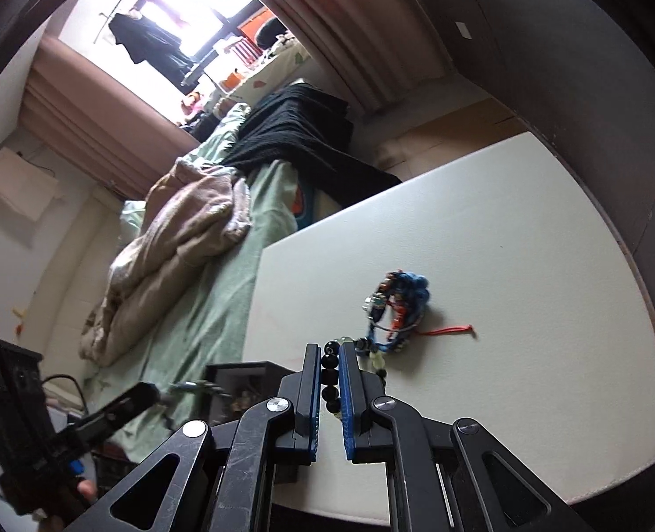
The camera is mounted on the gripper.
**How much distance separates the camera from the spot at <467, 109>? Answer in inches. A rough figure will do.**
39

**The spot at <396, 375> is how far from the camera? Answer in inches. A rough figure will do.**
8

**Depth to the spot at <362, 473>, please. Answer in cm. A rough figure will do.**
18

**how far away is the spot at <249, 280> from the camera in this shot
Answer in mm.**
445

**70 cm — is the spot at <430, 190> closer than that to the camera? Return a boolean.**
True

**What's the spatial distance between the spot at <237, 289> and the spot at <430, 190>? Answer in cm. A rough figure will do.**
34

